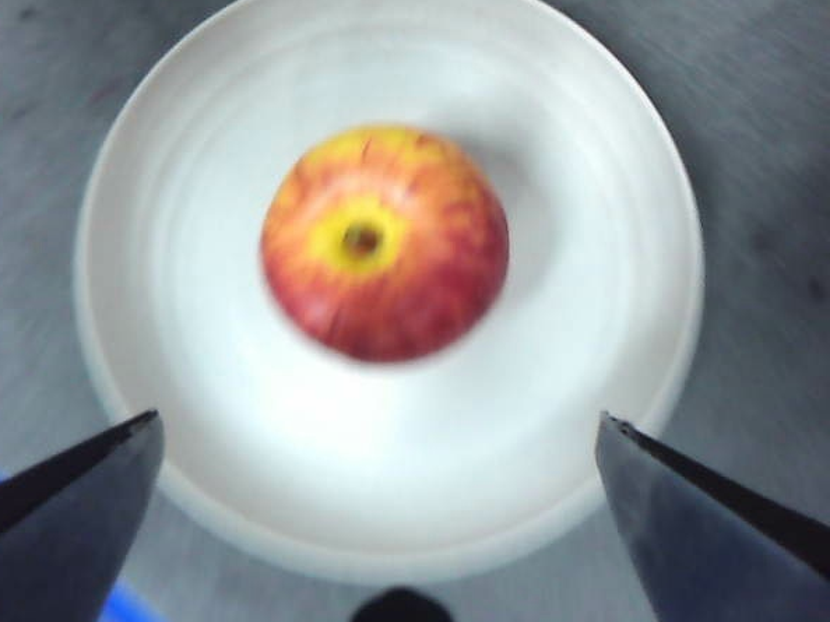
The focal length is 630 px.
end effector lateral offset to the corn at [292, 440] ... corn not visible
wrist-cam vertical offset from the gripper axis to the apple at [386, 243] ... up 2.9 cm
